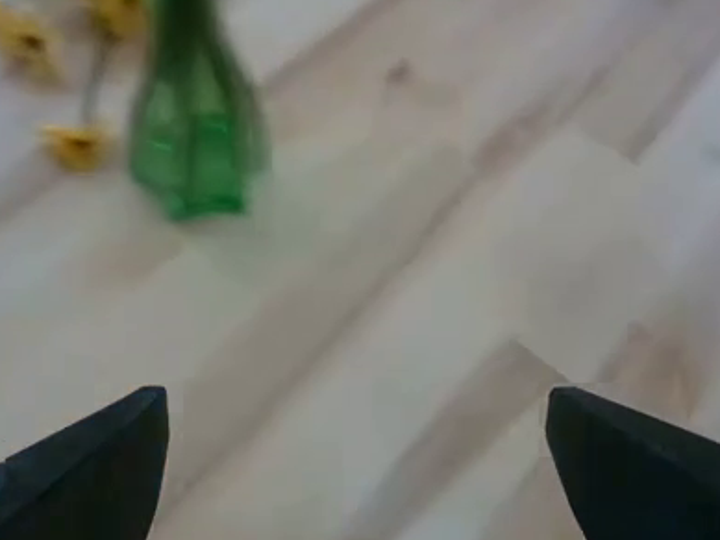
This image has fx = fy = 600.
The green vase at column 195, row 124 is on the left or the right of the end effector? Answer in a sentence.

The side of the gripper that the green vase at column 195, row 124 is on is the left.

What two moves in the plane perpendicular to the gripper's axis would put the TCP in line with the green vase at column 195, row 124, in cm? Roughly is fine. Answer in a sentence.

To center the green vase at column 195, row 124 on the tool axis, the gripper moves 6 cm to the left and 4 cm up.

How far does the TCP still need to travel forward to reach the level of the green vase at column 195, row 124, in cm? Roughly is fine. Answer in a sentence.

The approach depth from the fingertips to the green vase at column 195, row 124 is about 15 cm.

